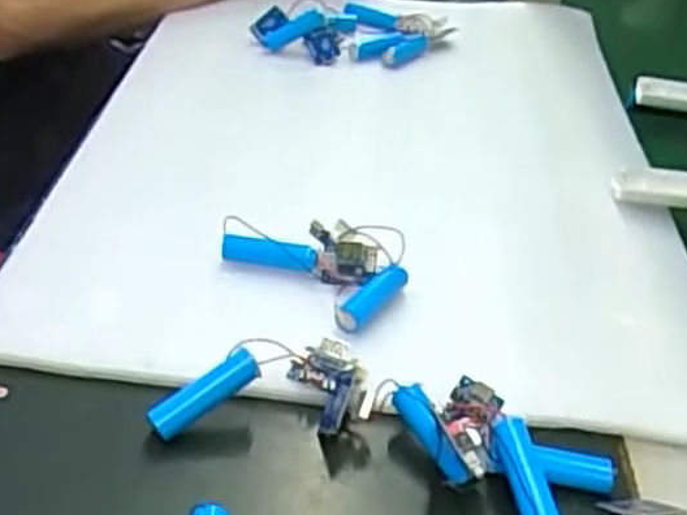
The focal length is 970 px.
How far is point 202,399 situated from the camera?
1.308 ft

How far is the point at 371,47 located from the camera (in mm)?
758

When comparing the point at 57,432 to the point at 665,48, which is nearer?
the point at 57,432

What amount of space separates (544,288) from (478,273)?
61mm

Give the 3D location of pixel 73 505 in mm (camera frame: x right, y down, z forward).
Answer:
(-106, 98, 378)

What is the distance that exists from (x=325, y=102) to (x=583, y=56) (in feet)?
0.743

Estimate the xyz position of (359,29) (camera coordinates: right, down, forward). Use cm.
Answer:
(1.3, -18.8, 80.4)

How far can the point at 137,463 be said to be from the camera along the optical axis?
1.316 feet

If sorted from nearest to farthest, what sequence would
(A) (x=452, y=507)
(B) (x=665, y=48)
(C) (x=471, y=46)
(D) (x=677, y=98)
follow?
(A) (x=452, y=507) → (D) (x=677, y=98) → (C) (x=471, y=46) → (B) (x=665, y=48)

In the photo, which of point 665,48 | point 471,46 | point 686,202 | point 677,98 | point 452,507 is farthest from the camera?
point 665,48

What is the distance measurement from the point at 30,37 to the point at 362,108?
0.268 metres

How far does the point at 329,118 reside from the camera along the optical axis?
753mm

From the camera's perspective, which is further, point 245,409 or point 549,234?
point 549,234

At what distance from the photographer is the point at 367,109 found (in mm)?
773

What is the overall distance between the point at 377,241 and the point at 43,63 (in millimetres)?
553

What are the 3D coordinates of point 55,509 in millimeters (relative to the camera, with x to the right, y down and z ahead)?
(-113, 98, 375)

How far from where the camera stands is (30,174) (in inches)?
41.14

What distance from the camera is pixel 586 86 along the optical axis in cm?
77.5

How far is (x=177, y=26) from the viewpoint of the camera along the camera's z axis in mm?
763

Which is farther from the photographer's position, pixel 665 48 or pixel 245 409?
pixel 665 48

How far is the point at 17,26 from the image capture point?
2.472 ft

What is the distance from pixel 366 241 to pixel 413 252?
33.8 centimetres

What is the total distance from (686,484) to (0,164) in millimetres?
828
